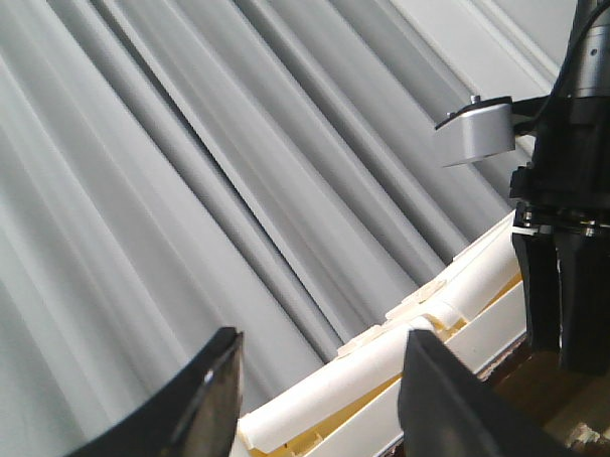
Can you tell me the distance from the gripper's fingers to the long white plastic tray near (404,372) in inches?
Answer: 0.8 inches
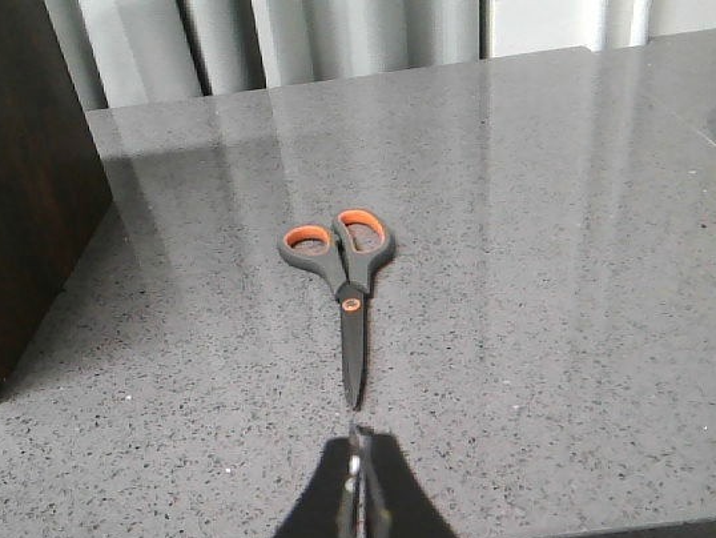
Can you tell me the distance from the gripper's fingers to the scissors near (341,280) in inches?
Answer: 11.5 inches
